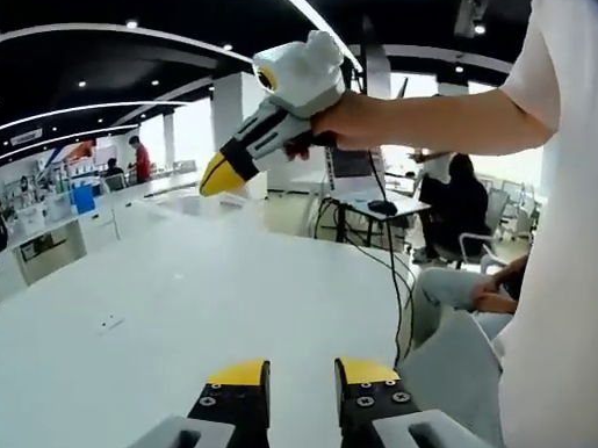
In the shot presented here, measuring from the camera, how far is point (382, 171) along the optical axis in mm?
1096

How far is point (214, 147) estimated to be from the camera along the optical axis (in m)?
4.681

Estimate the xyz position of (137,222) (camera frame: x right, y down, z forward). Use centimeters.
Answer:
(-176.4, -5.6, 227.0)

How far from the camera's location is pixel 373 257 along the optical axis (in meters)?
0.778

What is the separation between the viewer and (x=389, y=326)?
459mm

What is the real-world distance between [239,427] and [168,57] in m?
4.331

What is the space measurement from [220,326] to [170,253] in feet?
1.604

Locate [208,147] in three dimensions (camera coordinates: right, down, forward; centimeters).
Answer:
(-206.0, -177.2, 517.7)

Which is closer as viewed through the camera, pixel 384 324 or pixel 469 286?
pixel 384 324

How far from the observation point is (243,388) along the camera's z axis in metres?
0.076

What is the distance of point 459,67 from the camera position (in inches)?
106.43

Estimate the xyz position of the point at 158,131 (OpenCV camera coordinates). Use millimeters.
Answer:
(-3702, -2531, 5427)

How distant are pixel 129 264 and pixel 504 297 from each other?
1.408 m

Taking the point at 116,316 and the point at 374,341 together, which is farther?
the point at 116,316

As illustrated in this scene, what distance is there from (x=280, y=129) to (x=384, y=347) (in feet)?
1.351

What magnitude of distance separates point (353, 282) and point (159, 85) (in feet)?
18.731

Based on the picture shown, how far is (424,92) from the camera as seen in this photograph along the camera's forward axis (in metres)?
3.508

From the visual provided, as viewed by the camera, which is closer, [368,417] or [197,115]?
[368,417]

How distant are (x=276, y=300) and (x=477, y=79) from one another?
4985 millimetres

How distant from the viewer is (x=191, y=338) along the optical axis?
0.427 m

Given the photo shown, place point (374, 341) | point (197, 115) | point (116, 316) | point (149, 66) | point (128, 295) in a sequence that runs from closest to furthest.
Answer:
point (374, 341) < point (116, 316) < point (128, 295) < point (149, 66) < point (197, 115)

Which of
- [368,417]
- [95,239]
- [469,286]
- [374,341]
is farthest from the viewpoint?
[95,239]

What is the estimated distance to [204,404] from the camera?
0.063 m
